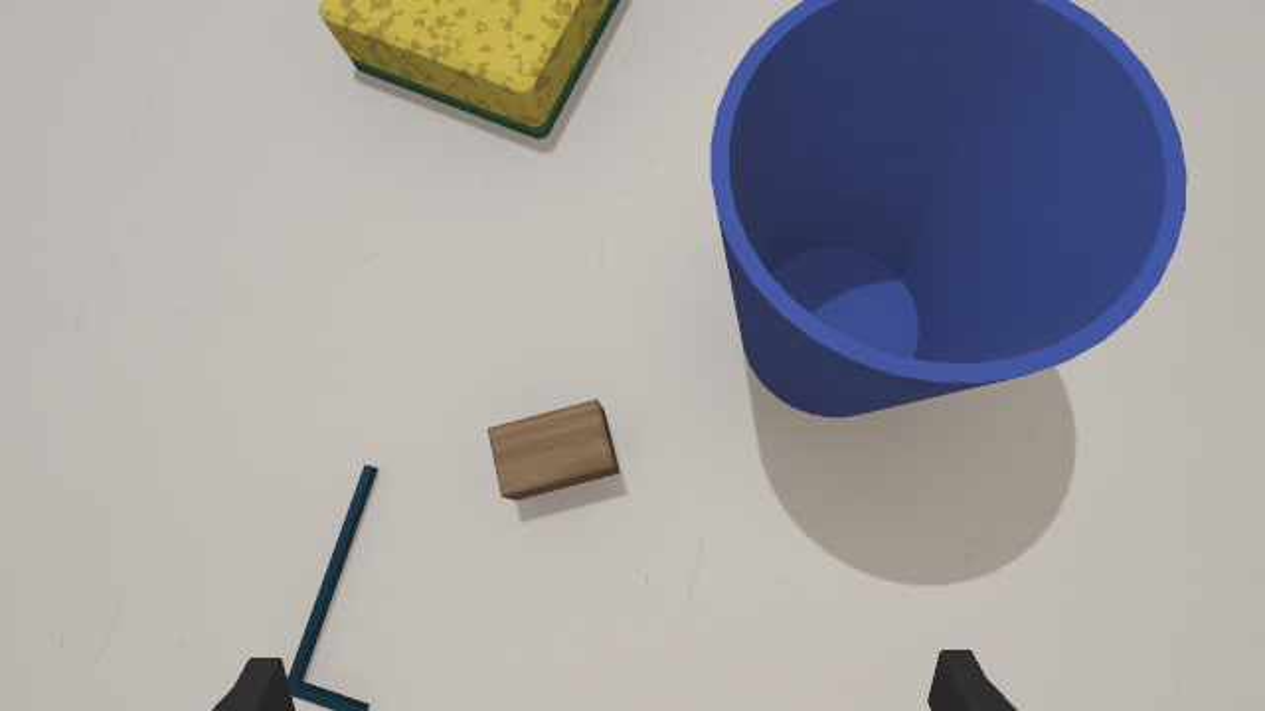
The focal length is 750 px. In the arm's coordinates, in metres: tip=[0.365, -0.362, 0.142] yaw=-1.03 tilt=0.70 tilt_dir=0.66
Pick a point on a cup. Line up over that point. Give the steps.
Cup: at (937, 196)
Spot straight below the gripper: (641, 631)
Gap right in the picture ≈ 0.074 m
Gap up in the picture ≈ 0.101 m
Picture right, in the arm's axes = (cos(yaw), sin(yaw)) = (cos(-1.03), sin(-1.03)) = (0.515, -0.857)
Picture up, in the arm's axes = (-sin(yaw), cos(yaw)) = (0.857, 0.515)
Move = gap right · picture right + gap up · picture up = 0.074 · (0.515, -0.857) + 0.101 · (0.857, 0.515) = (0.125, -0.011) m
New position = tip + move = (0.365, -0.362) + (0.125, -0.011) = (0.490, -0.373) m
Distance to move = √(0.125² + (-0.011)²) = 0.125 m
Already lined up (within 0.02 m)? 0.125 ≥ 0.02, so no
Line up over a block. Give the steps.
Block: at (552, 451)
Spot straight below the gripper: (641, 631)
Gap right in the picture ≈ -0.022 m
Gap up in the picture ≈ 0.046 m
Picture right, in the arm's axes = (cos(yaw), sin(yaw)) = (cos(-1.03), sin(-1.03)) = (0.515, -0.857)
Picture up, in the arm's axes = (-sin(yaw), cos(yaw)) = (0.857, 0.515)
Move = gap right · picture right + gap up · picture up = -0.022 · (0.515, -0.857) + 0.046 · (0.857, 0.515) = (0.028, 0.043) m
New position = tip + move = (0.365, -0.362) + (0.028, 0.043) = (0.393, -0.319) m
Distance to move = √(0.028² + 0.043²) = 0.051 m
Already lined up (within 0.02 m)? 0.051 ≥ 0.02, so no
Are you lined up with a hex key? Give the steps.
Hex key: at (323, 605)
Spot straight below the gripper: (641, 631)
Gap right in the picture ≈ -0.086 m
Gap up in the picture ≈ 0.007 m
Picture right, in the arm's axes = (cos(yaw), sin(yaw)) = (cos(-1.03), sin(-1.03)) = (0.515, -0.857)
Picture up, in the arm's axes = (-sin(yaw), cos(yaw)) = (0.857, 0.515)
Move = gap right · picture right + gap up · picture up = -0.086 · (0.515, -0.857) + 0.007 · (0.857, 0.515) = (-0.038, 0.077) m
New position = tip + move = (0.365, -0.362) + (-0.038, 0.077) = (0.327, -0.285) m
Distance to move = √((-0.038)² + 0.077²) = 0.086 m
Lined up (within 0.02 m)? 0.086 ≥ 0.02, so no
